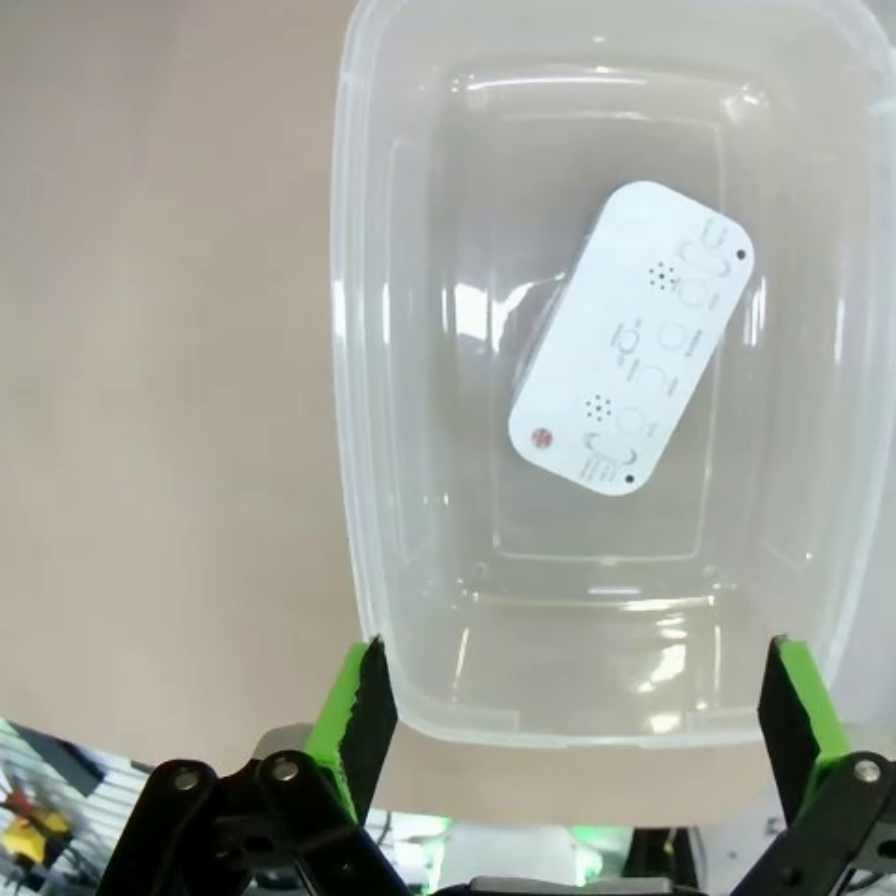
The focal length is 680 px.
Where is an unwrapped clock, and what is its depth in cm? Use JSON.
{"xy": [635, 335], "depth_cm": 28.7}
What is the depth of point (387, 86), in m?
0.225
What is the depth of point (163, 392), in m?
0.354
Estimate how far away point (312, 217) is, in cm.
32.4
